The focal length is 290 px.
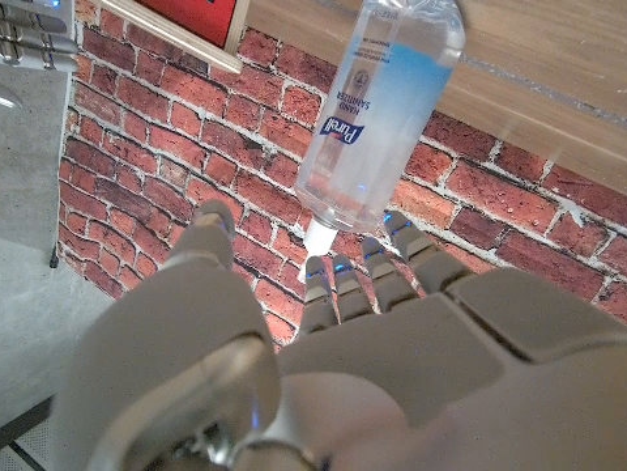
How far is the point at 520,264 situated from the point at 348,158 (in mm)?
478

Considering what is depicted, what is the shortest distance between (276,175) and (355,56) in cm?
44.0

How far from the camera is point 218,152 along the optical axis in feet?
2.388

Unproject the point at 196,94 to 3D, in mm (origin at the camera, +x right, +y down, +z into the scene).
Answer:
(-281, -310, 712)

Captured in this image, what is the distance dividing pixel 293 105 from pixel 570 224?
0.571m

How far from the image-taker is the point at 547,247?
1.751 feet

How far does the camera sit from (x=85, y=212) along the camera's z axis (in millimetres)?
906

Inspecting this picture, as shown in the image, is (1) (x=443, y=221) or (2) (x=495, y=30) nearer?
(2) (x=495, y=30)

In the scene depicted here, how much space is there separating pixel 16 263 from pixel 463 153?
1.290 m

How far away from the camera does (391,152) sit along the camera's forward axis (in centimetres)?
25.9

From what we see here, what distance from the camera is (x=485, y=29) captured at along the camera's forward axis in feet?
0.810

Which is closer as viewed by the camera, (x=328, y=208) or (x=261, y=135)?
(x=328, y=208)

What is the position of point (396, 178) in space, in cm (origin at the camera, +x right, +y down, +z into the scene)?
(7.9, -4.9, 27.8)

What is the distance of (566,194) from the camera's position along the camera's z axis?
51.2 centimetres

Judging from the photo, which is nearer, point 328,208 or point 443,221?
point 328,208

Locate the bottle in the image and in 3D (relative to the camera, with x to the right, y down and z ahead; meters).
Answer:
[374, 105], at (0.051, -0.100, 0.248)

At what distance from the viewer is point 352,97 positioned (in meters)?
0.258

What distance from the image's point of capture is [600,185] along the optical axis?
49.5 centimetres
